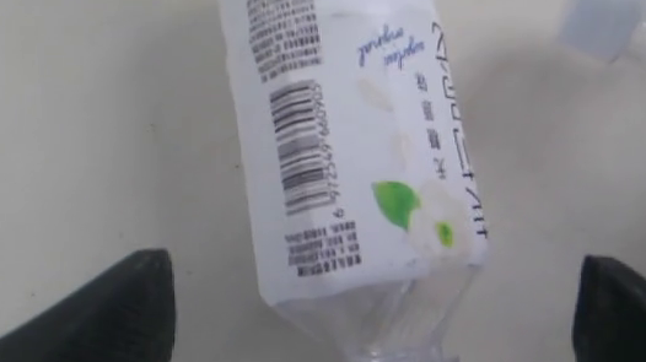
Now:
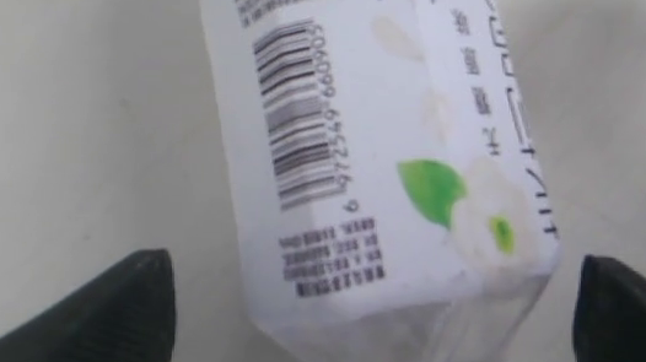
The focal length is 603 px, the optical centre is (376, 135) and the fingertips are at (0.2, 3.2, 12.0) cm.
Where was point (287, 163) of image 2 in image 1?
[293, 182]
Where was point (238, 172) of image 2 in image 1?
[255, 187]
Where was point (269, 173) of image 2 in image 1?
[279, 188]
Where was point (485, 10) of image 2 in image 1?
[440, 71]
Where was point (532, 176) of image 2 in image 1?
[470, 193]
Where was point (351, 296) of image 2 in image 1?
[336, 276]
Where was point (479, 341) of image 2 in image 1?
[427, 311]
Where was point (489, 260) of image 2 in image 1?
[434, 252]
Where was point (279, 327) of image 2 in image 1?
[283, 299]
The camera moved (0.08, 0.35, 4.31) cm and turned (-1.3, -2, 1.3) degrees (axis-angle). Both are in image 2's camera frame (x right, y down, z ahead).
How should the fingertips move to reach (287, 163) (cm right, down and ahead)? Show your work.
Match in image 1: (293, 182)
Lens distortion: small
With the camera's turn undone = (293, 182) rotated by (1.3, 2, -1.3) degrees = (315, 170)
Disparity in x = 315 - 287 = 28 px
Pixels from centre = 315 - 376 = -61 px
Depth = (focal length · move right - pixels from centre · move ahead) / disparity = (603 · 0.08 - (-61) · 4.31) / 28 = (48.24 - (-262.91)) / 28 = 311.15 / 28 = 11.1 cm
Right of the camera = (x - centre x) · depth / focal length = (287 - 376) · 11.1 / 603 = -1.6 cm
Down from the camera = (y - centre y) · depth / focal length = (163 - 135) · 11.1 / 603 = 0.5 cm
Offset = (right, down, depth) - fingertips = (-1.6, 0.5, 11.1) - (0.2, 3.2, 12.0) = (-1.8, -2.7, -0.9) cm
Would the fingertips close on that exact spot? no
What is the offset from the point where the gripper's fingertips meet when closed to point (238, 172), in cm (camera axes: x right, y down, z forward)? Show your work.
Match in image 1: (255, 187)
Lens distortion: small
With the camera's turn undone = (255, 187) rotated by (1.3, 2, -1.3) degrees = (278, 175)
Disparity in x = 278 - 238 = 40 px
Pixels from centre = 278 - 376 = -98 px
Depth = (focal length · move right - pixels from centre · move ahead) / disparity = (603 · 0.08 - (-98) · 4.31) / 40 = (48.24 - (-422.38)) / 40 = 470.62 / 40 = 11.8 cm
Right of the camera = (x - centre x) · depth / focal length = (238 - 376) · 11.8 / 603 = -2.7 cm
Down from the camera = (y - centre y) · depth / focal length = (172 - 135) · 11.8 / 603 = 0.7 cm
Offset = (right, down, depth) - fingertips = (-2.7, 0.7, 11.8) - (0.2, 3.2, 12.0) = (-2.9, -2.5, -0.2) cm
Would the fingertips close on that exact spot? no
